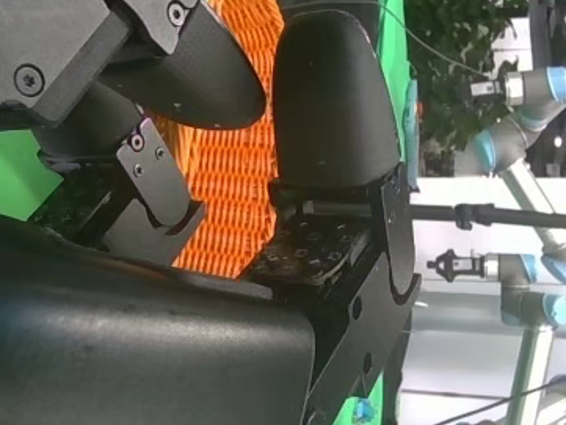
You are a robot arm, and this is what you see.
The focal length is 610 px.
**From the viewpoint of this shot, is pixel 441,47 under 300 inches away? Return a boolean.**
True

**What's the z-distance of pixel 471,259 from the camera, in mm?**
1493 millimeters.

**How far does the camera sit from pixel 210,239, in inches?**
19 inches.

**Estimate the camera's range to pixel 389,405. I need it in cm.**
129 centimeters.

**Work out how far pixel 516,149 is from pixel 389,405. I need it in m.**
0.77 meters.

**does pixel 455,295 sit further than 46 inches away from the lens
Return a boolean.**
True

